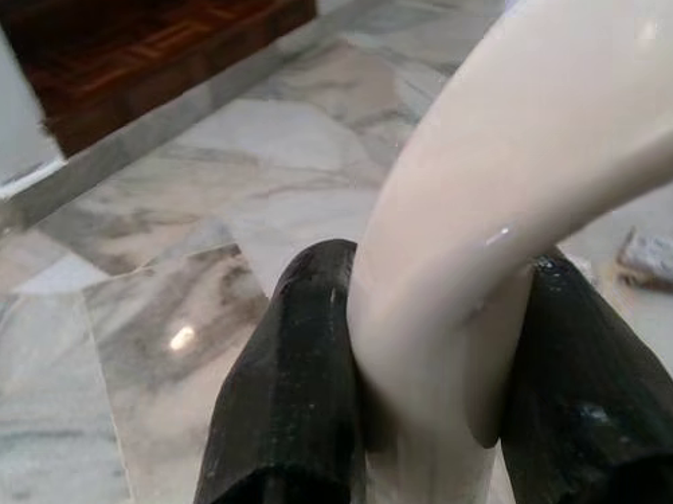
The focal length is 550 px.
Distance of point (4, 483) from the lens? 80.9 centimeters
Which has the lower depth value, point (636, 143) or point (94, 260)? Point (636, 143)
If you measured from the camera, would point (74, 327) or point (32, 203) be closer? Point (74, 327)
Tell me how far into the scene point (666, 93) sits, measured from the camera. 6.8 centimeters
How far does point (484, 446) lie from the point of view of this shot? 7.7 centimeters
